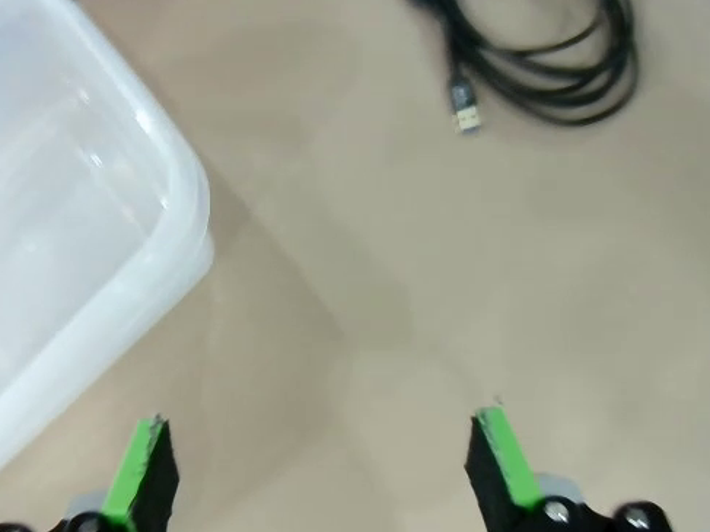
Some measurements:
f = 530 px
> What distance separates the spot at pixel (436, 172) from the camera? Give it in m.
0.306 m.
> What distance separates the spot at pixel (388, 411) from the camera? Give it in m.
0.285 m.
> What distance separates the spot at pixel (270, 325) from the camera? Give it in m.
0.291 m.
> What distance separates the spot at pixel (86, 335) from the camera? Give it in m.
0.183 m.
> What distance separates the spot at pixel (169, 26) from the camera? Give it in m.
0.324 m.
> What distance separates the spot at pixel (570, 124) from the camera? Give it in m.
0.311 m.
